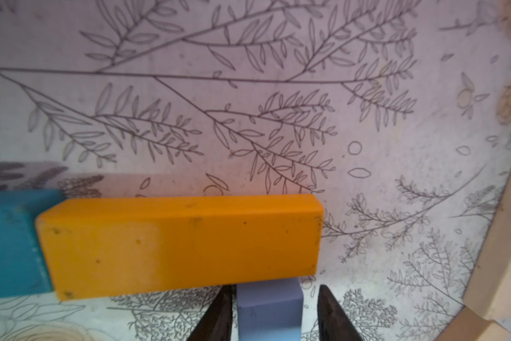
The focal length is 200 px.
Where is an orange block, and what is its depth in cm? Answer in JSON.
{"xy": [181, 243], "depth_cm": 6.8}
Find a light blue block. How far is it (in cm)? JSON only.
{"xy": [268, 316], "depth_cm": 7.7}
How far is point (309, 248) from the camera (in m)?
0.077
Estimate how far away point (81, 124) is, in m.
0.064
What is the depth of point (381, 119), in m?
0.083
